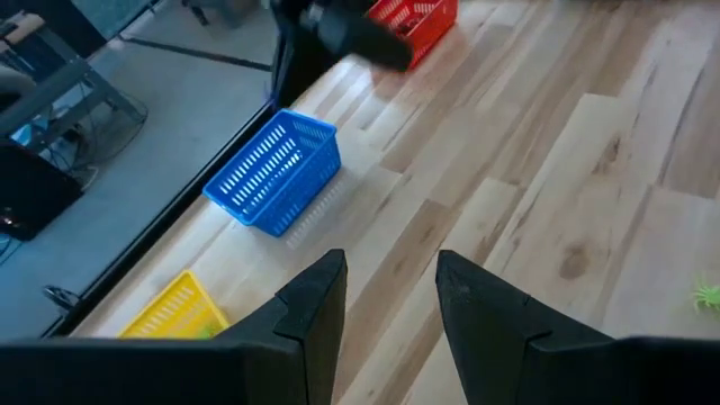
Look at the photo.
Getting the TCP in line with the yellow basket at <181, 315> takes 20.3 cm to the left and 18.6 cm down.
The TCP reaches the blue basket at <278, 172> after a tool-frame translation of 12.8 cm to the left, 7.5 cm down and 39.5 cm forward.
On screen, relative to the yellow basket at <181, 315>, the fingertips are higher.
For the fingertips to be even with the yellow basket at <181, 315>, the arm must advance 22.5 cm.
